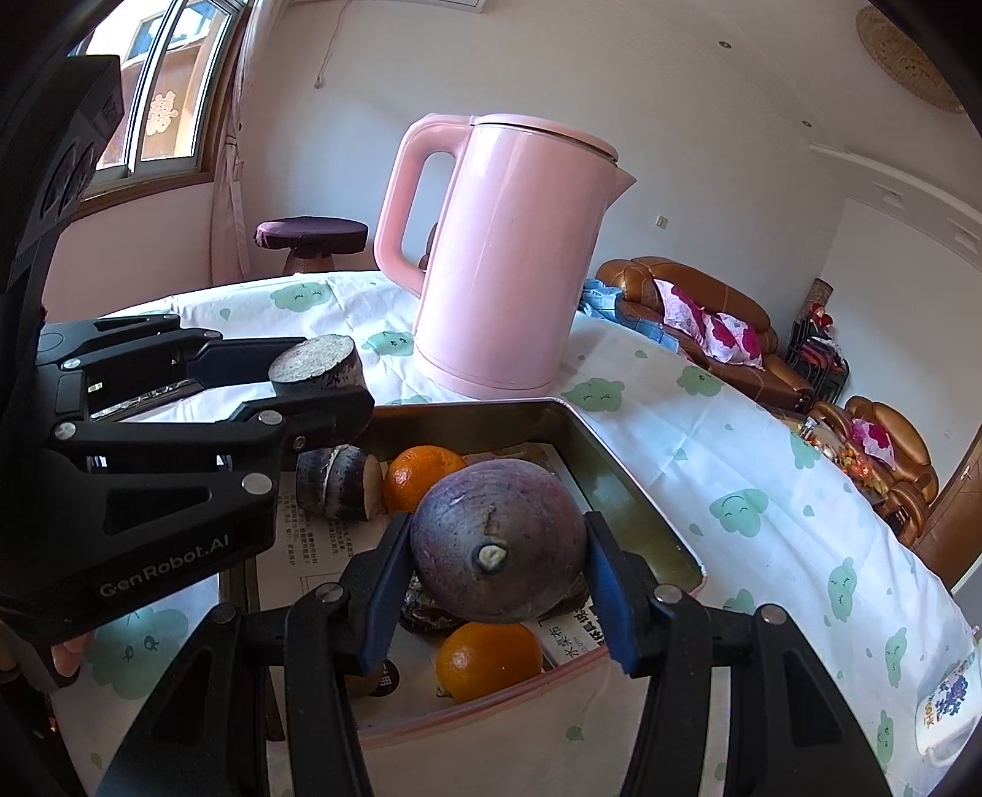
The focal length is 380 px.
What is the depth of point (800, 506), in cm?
25.7
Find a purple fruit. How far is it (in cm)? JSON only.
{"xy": [499, 532], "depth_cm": 8.7}
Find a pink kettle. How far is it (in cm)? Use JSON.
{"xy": [533, 186], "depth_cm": 22.3}
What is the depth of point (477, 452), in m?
0.246
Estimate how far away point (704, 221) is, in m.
2.375
